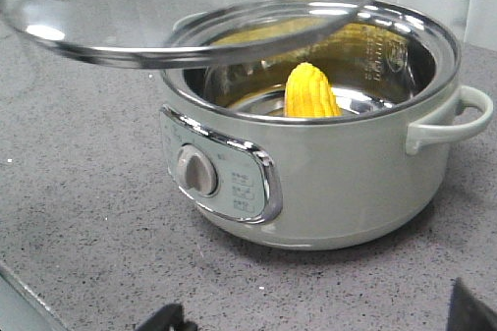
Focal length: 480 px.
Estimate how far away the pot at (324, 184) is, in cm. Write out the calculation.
Actual size ≈ 23.0 cm
Edges: (177, 184), (471, 88)
Apparent size = sqrt((471 - 177)^2 + (184 - 88)^2) = 309 px
Depth = focal length * actual size / apparent size = 480 * 23.0 / 309 = 35.7 cm
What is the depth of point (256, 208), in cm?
34.7
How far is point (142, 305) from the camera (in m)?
0.370
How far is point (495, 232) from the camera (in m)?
0.421
